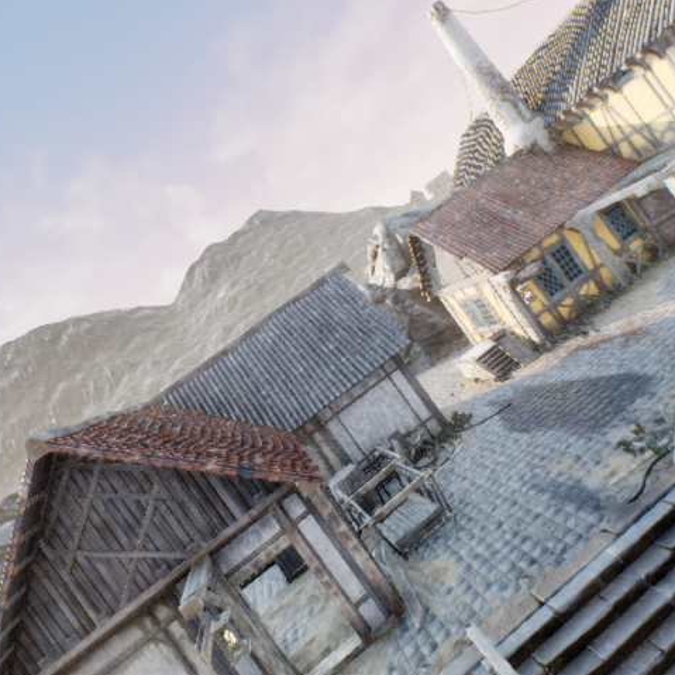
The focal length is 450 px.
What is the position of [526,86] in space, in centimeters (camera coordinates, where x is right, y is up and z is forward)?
(774, 1045, 1957)

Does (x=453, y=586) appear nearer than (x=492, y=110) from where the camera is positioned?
Yes

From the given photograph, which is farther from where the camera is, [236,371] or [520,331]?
[520,331]

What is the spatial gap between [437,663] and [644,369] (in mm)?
7541

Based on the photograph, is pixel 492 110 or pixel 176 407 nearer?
pixel 176 407

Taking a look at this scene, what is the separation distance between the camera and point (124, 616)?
680cm

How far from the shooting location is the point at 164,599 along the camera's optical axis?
7221 mm

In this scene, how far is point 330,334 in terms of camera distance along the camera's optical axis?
1380 cm

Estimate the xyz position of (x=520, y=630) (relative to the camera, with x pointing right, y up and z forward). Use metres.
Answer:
(2.42, -3.94, 6.35)

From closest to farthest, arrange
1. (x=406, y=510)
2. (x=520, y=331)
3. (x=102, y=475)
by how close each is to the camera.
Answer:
(x=102, y=475) < (x=406, y=510) < (x=520, y=331)

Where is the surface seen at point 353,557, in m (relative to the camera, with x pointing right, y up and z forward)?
(0.23, -3.81, 7.89)

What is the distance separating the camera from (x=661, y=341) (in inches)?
437

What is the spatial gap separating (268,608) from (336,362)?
6.52 m

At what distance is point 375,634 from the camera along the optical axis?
25.7 feet

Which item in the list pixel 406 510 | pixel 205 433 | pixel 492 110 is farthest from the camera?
pixel 492 110

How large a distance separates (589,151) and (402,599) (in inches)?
641

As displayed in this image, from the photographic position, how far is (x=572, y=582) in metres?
6.57

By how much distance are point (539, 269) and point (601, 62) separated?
22.2ft

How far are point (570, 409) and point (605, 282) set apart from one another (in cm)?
697

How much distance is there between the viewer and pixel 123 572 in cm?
689

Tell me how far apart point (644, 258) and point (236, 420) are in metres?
14.5

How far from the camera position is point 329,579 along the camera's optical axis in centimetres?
772

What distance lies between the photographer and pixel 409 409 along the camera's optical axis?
1384 cm
